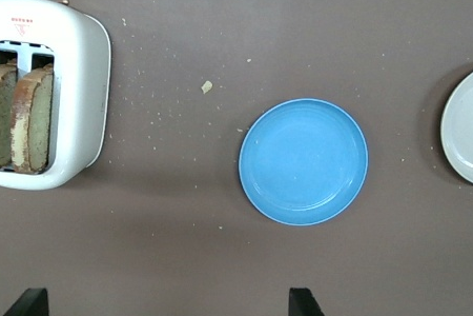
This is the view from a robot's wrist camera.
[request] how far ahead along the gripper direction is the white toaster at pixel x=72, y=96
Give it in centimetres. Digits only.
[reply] 30.8
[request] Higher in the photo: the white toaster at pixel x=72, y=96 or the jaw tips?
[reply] the white toaster at pixel x=72, y=96
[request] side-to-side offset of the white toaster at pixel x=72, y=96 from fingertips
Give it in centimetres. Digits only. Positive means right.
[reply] -13.1
